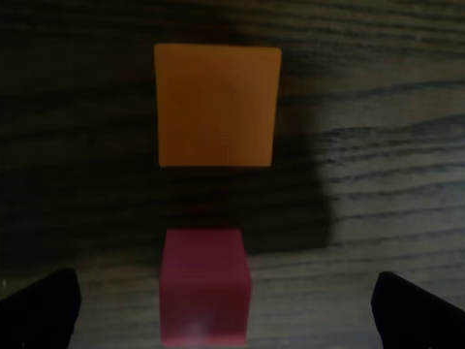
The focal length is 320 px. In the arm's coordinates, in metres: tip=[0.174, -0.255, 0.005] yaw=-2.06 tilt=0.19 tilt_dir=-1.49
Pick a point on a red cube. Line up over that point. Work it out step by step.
Red cube: at (204, 285)
Going straight down, the gripper lands at: (222, 291)
Offset right in the image: about -0.006 m
Offset up in the image: about 0.011 m
Image right, in the arm's axes = (cos(yaw), sin(yaw)) = (cos(-2.06), sin(-2.06)) = (-0.470, -0.883)
Image up, in the arm's axes = (-sin(yaw), cos(yaw)) = (0.883, -0.470)
Move = offset right * image right + offset up * image up = -0.006 * (-0.470, -0.883) + 0.011 * (0.883, -0.470) = (0.013, 0.000) m
Target = tip + move = (0.174, -0.255) + (0.013, 0.000) = (0.187, -0.255) m
Length of the move = sqrt(0.013^2 + 0.000^2) = 0.013 m
Already lined up (within 0.02 m)? 0.013 < 0.02, so yes
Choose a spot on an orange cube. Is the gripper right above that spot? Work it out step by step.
Orange cube: at (216, 105)
Going straight down, the gripper lands at: (222, 291)
Offset right in the image: about -0.001 m
Offset up in the image: about 0.058 m
Image right, in the arm's axes = (cos(yaw), sin(yaw)) = (cos(-2.06), sin(-2.06)) = (-0.470, -0.883)
Image up, in the arm's axes = (-sin(yaw), cos(yaw)) = (0.883, -0.470)
Move = offset right * image right + offset up * image up = -0.001 * (-0.470, -0.883) + 0.058 * (0.883, -0.470) = (0.052, -0.026) m
Target = tip + move = (0.174, -0.255) + (0.052, -0.026) = (0.226, -0.281) m
Length of the move = sqrt(0.052^2 + (-0.026)^2) = 0.058 m
Lined up (within 0.02 m)? 0.058 >= 0.02, so no
